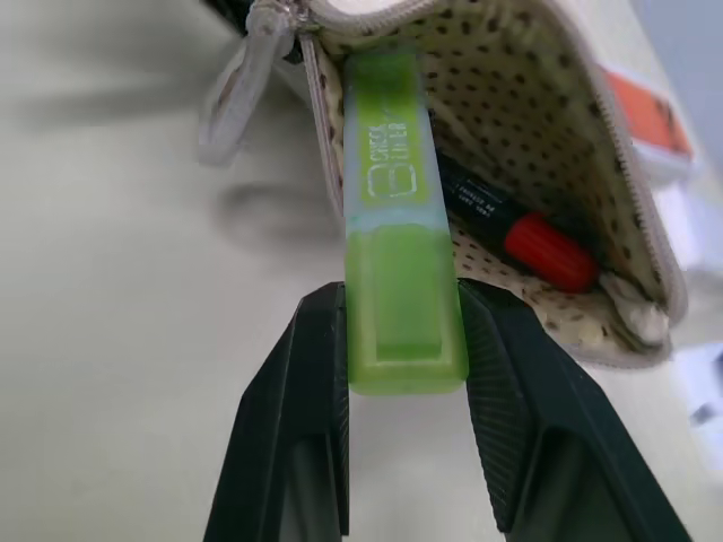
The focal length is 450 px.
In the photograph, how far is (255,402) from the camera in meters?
0.06

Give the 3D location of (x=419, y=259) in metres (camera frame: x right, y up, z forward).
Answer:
(0.014, 0.002, 0.097)

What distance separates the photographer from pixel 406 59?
0.13 m

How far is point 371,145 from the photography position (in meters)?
0.12

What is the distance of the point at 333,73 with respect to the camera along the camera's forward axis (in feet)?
0.42

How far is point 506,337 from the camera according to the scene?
0.229 feet

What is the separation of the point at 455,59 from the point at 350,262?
85mm

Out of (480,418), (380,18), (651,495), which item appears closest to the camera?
(651,495)

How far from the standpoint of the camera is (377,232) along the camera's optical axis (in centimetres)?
10.1

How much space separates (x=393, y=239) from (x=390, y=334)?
24mm

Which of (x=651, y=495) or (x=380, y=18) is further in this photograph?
(x=380, y=18)

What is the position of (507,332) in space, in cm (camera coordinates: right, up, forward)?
(2.4, -1.0, 7.1)

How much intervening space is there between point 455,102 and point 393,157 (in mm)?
63

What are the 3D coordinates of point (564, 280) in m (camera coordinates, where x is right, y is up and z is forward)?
(0.067, -0.003, 0.143)

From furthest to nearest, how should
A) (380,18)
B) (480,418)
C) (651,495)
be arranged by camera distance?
(380,18) > (480,418) > (651,495)

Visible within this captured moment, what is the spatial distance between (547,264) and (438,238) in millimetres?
64

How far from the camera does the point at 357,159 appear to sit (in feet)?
0.38

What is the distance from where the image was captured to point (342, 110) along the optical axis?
12.7cm

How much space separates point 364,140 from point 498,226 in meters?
0.07

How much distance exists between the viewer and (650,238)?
0.11 metres

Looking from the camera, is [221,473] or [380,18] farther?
[380,18]

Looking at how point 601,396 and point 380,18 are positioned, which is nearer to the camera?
point 601,396
